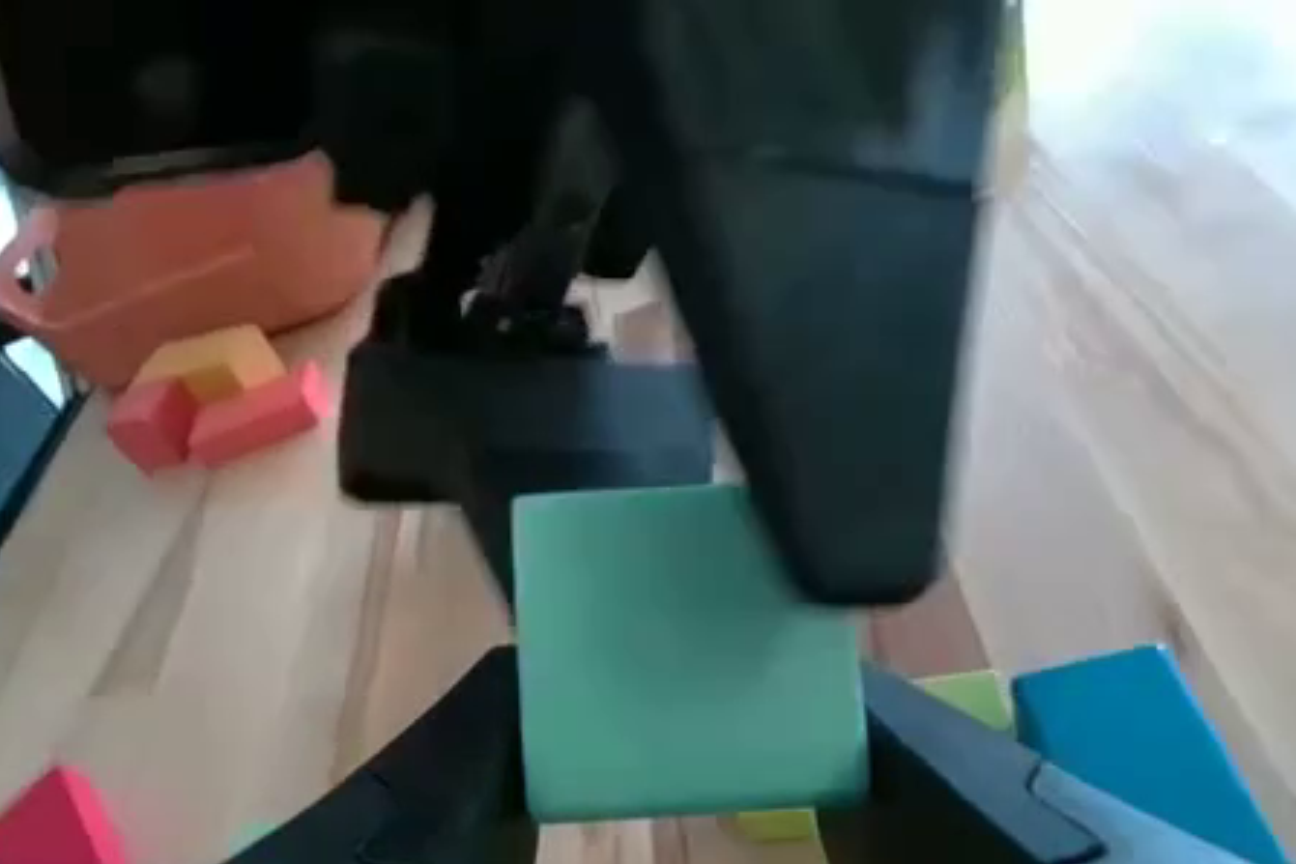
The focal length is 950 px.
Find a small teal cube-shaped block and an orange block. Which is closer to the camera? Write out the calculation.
Small teal cube-shaped block: at (688, 671), depth ≈ 8.3 cm
Orange block: at (224, 360), depth ≈ 43.4 cm
Depths: 8.3 < 43.4
Closer to the camera: small teal cube-shaped block
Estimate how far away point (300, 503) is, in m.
0.383
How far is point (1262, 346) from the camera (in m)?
0.260
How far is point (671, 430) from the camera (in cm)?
15.3
